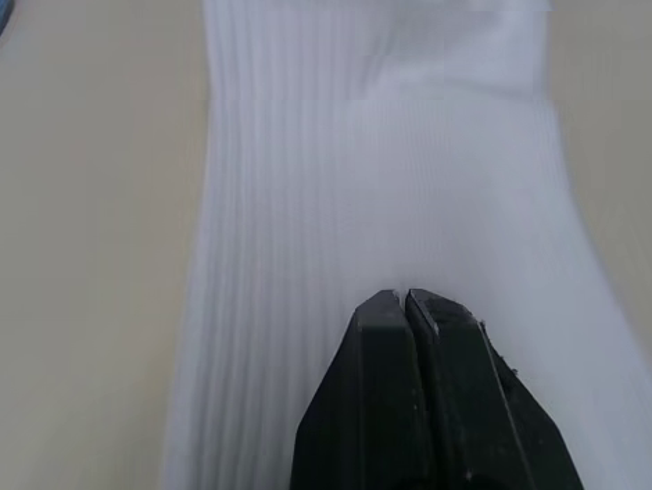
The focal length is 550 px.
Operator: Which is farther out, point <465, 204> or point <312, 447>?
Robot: point <465, 204>
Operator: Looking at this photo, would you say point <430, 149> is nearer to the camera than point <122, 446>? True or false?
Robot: false
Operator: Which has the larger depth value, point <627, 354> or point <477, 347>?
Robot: point <627, 354>
